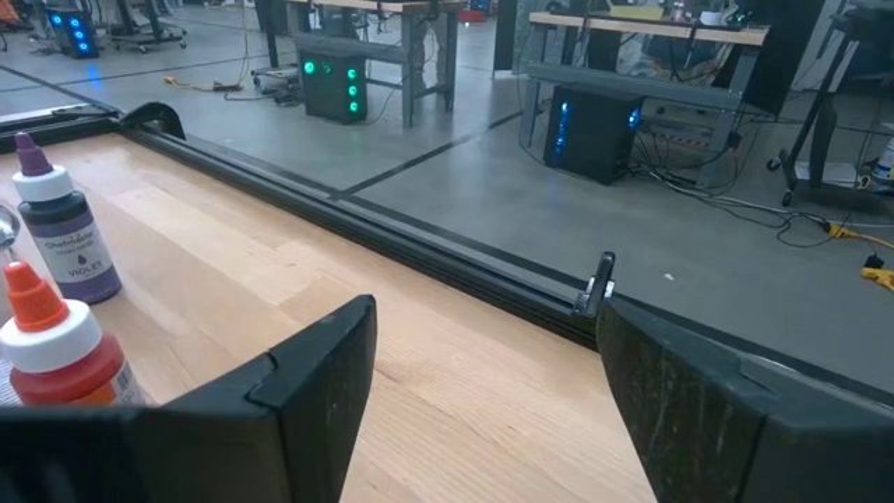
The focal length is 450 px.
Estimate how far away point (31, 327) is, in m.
0.164
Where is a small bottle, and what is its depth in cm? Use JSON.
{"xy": [66, 355], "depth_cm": 16.9}
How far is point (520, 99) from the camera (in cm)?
402.6
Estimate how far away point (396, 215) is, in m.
2.189
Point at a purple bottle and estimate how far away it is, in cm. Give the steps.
Pixel: (53, 208)
Endpoints: (15, 135), (101, 299)
Size in the image = sqrt((101 - 15)**2 + (299 - 135)**2) = 185 px
Physical size ~ 11.6 cm
Distance = focal length * physical size / size in the image = 450 * 11.6 / 185 = 28.2 cm
